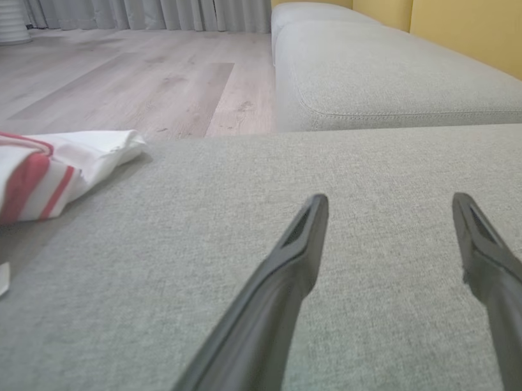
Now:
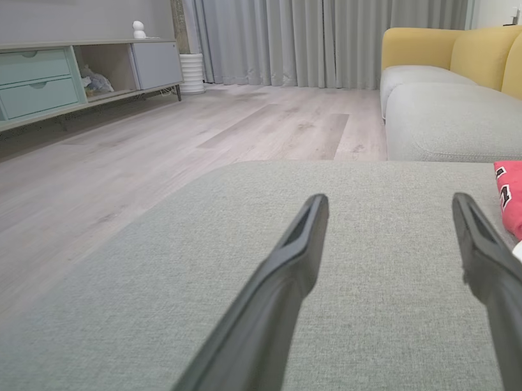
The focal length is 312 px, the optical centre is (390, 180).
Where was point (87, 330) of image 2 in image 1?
out of view
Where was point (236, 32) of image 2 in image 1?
out of view
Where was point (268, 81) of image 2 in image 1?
[125, 24]
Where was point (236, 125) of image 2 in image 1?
[72, 83]
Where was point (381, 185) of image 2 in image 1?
[195, 204]
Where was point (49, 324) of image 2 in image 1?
out of view
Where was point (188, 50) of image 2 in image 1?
out of view
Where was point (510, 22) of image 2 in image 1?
out of view
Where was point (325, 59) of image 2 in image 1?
out of view
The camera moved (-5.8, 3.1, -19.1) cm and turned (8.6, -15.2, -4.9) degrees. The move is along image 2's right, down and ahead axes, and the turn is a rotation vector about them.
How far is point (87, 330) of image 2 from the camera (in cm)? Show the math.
Match in image 1: out of view, so can't triangulate
Depth by eye ≈ 20.7 cm
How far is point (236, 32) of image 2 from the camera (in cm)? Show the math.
Match in image 1: out of view, so can't triangulate
Depth by eye ≈ 348.3 cm
